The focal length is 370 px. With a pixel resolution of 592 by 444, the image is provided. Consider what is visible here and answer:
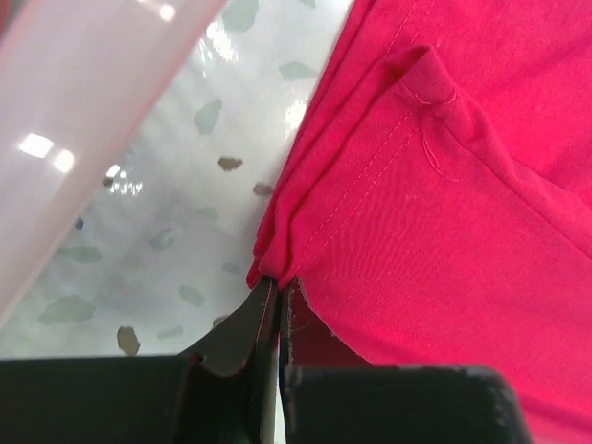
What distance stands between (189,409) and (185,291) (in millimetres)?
117

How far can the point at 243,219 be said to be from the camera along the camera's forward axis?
0.476 ft

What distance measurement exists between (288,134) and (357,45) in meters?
0.04

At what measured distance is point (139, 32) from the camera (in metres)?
0.12

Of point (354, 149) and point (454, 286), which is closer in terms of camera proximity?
point (354, 149)

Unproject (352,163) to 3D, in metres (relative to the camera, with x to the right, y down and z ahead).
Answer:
(0.022, -0.022, 0.142)

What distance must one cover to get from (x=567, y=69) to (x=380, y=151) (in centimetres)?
8.7

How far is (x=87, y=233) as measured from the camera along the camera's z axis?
13.7 centimetres

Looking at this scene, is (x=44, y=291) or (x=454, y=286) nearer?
(x=44, y=291)

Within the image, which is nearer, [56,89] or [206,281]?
[56,89]

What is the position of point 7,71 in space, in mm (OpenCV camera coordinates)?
(-91, -47, 117)

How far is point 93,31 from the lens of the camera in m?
0.12

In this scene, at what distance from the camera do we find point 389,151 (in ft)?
0.47

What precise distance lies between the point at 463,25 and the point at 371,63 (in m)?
0.04

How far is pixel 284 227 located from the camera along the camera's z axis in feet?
0.47

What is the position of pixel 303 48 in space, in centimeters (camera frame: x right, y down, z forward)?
(0.3, -6.2, 13.3)

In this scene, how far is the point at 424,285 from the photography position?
6.39 inches

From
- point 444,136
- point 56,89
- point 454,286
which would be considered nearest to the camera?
point 56,89

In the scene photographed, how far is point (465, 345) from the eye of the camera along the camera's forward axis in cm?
17.4

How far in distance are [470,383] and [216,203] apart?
121 millimetres

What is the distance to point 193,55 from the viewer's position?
12.8 centimetres

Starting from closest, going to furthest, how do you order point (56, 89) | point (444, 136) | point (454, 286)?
point (56, 89) < point (444, 136) < point (454, 286)

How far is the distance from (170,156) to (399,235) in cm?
9.5
